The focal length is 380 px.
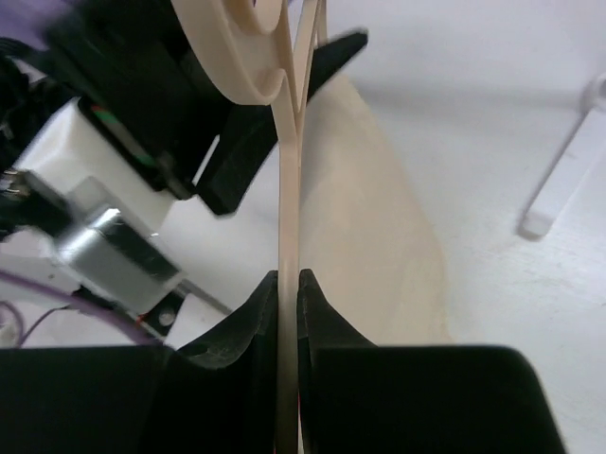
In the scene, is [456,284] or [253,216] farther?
[253,216]

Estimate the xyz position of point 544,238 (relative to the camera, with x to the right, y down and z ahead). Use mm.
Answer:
(278, 11, 430)

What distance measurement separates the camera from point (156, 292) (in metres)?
0.151

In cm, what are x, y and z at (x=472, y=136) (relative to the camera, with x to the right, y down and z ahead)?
(22.0, -12.2, 48.7)

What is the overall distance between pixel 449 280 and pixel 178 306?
1.371ft

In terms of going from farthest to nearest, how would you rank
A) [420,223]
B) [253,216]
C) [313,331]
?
[253,216], [420,223], [313,331]

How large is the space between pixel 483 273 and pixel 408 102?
0.259m

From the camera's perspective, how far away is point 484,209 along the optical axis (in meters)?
0.463

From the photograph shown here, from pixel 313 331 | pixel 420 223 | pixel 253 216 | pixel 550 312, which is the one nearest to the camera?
pixel 313 331

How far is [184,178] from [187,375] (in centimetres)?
15.3

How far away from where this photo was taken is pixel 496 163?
0.469 meters

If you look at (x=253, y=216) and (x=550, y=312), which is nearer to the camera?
(x=550, y=312)

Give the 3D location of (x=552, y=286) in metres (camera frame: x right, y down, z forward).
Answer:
(0.279, 0.064, 0.418)

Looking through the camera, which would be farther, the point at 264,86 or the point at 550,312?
the point at 550,312

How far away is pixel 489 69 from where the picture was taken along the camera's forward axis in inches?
19.57

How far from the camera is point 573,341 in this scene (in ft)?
1.311

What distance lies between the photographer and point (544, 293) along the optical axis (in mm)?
419

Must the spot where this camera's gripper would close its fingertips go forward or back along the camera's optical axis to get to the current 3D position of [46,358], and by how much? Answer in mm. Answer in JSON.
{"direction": "back", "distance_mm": 115}

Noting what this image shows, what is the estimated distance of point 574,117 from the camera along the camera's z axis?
44.5 cm

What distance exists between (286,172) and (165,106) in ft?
0.215

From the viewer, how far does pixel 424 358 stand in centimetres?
3.3

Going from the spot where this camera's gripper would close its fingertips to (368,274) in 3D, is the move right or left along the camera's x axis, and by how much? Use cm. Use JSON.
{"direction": "right", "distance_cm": 8.5}

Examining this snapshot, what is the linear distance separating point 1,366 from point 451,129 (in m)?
0.539

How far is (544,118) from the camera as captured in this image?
45.8cm

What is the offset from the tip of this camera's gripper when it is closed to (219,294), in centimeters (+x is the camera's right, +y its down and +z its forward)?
(-13.0, 8.3, 44.1)

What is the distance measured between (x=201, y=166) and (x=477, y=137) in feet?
1.343

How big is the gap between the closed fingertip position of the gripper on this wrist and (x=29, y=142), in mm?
161
